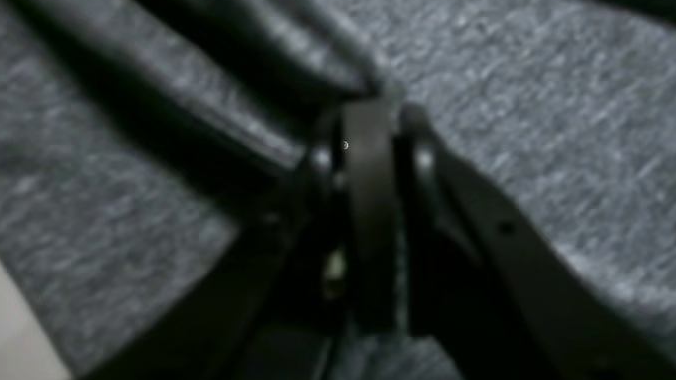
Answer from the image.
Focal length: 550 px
[request] How much distance lies between the surface at [277, 142] and the surface at [574, 111], point to point?
[reply] 9.3 cm.
[request] How much distance lies between the surface at [91, 164] and the surface at [37, 235], point to point?
[reply] 2.3 cm.
[request] How much distance lies between the surface at [1, 335] and the surface at [577, 142], point to point?
[reply] 17.3 cm.
[request] At what distance from the camera does the surface at [277, 142] appear?
[reply] 15.0 cm.
[request] 9 cm: is the surface at [577, 142] farther than that from the camera? Return a boolean.
[reply] True
